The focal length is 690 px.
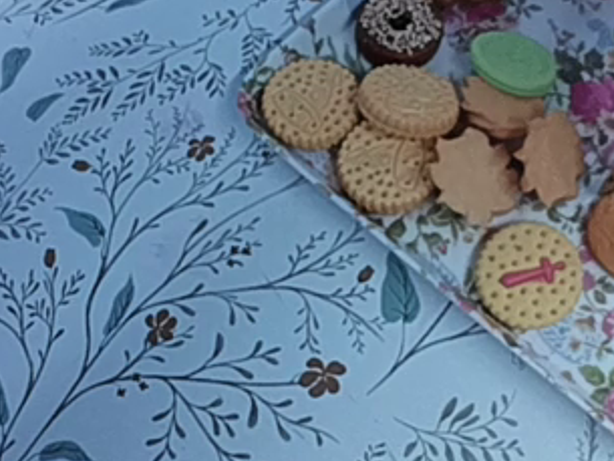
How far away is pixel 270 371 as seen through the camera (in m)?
0.292

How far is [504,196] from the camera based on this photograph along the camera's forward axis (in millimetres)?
290

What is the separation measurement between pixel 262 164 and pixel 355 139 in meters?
0.047

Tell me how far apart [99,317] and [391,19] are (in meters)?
0.201

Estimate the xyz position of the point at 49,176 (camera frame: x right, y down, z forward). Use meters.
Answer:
(-0.133, -0.027, 0.337)

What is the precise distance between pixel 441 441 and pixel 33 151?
0.248 m

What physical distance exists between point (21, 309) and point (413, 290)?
7.32 inches

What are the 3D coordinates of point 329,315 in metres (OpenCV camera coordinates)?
(0.010, 0.037, 0.298)

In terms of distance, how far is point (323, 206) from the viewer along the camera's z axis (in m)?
0.316

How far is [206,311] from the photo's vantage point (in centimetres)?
30.4

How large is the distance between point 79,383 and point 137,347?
0.033 meters

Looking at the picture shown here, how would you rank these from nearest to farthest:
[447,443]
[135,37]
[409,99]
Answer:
1. [447,443]
2. [409,99]
3. [135,37]

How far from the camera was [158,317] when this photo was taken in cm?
30.5

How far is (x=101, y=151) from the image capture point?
33.8 cm

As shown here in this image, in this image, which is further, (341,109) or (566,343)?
(341,109)

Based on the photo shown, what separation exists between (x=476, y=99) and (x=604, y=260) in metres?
0.093

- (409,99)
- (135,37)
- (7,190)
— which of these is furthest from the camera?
(135,37)

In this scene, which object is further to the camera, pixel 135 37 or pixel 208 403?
pixel 135 37

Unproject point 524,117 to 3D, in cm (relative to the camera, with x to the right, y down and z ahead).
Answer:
(9.9, -5.1, 29.9)

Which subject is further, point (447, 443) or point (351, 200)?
point (351, 200)

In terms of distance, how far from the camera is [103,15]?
1.219 feet

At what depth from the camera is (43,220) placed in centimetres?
32.8

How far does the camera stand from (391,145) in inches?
12.12
